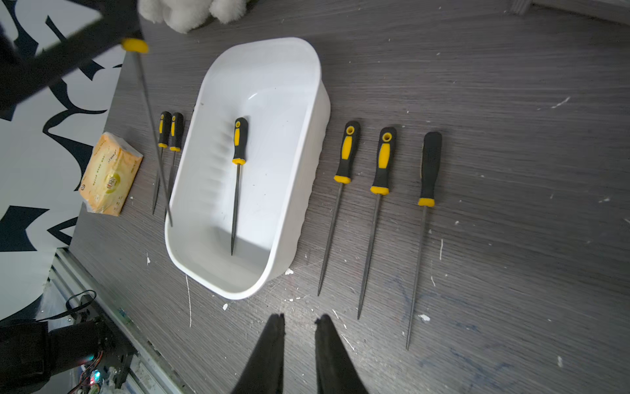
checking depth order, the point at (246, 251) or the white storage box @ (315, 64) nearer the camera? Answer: the white storage box @ (315, 64)
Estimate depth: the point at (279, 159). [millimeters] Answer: approximately 279 mm
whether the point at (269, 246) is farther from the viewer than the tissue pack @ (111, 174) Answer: no
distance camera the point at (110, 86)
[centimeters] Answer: approximately 58.4 cm
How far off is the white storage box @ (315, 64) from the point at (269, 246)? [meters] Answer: approximately 0.188 m
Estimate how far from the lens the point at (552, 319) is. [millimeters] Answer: approximately 154 mm
